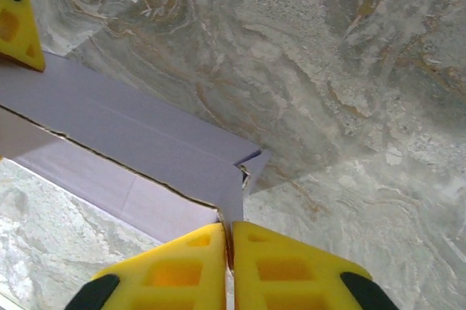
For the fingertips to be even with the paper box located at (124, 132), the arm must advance 3.8 cm.
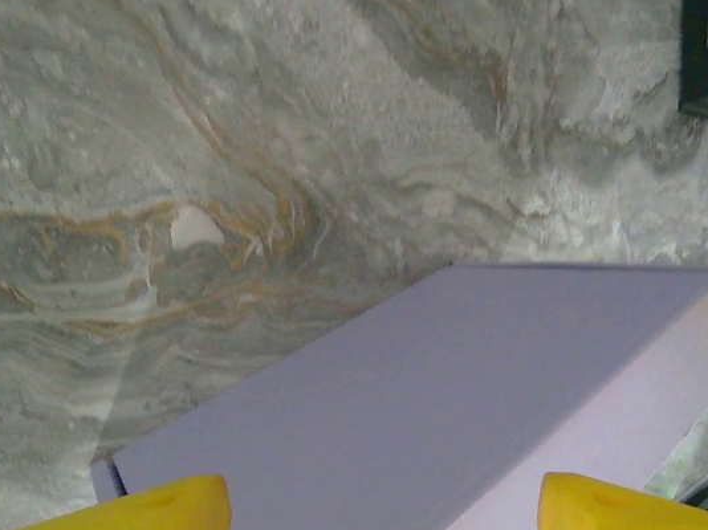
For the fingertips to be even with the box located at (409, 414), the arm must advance 6.2 cm.
